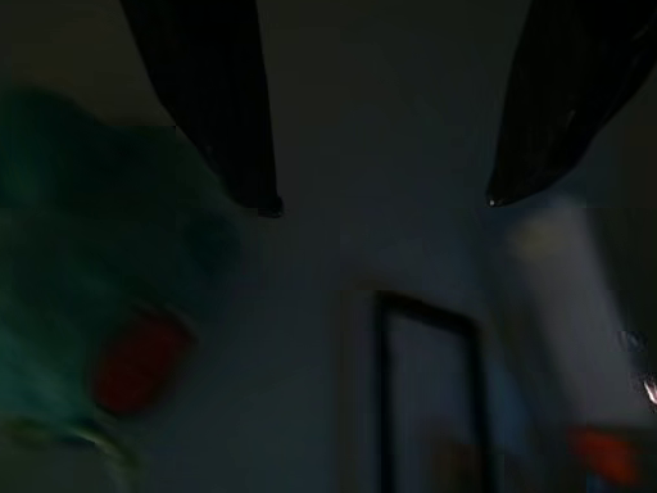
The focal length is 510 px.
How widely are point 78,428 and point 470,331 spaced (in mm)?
166

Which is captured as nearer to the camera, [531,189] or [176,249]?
[531,189]

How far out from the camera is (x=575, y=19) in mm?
76

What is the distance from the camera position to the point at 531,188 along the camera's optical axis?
0.316ft

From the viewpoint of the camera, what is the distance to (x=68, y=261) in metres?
0.137

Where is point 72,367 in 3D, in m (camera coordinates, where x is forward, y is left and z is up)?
(0.130, 0.066, -0.031)

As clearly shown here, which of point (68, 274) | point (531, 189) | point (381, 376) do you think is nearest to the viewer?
point (531, 189)

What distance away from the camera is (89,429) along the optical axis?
0.138m

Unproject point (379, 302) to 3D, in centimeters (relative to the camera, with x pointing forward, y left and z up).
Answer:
(21.5, -2.2, -2.4)

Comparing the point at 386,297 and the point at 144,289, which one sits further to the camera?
the point at 386,297

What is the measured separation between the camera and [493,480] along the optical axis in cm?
20.8

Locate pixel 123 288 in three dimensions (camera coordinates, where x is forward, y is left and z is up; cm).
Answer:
(13.9, 5.6, -1.2)

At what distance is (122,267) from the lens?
0.141 m

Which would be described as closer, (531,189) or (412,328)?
(531,189)

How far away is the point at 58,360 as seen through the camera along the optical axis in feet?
0.423

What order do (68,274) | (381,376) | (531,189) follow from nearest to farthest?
(531,189) < (68,274) < (381,376)

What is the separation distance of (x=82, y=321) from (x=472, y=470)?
16.3 centimetres

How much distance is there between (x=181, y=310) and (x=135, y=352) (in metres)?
0.019

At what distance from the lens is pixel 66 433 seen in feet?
0.461

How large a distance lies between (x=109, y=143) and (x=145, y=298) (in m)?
0.059

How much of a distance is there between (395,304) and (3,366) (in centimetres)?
14.4

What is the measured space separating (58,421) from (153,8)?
115mm

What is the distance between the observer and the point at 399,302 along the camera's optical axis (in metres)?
0.220
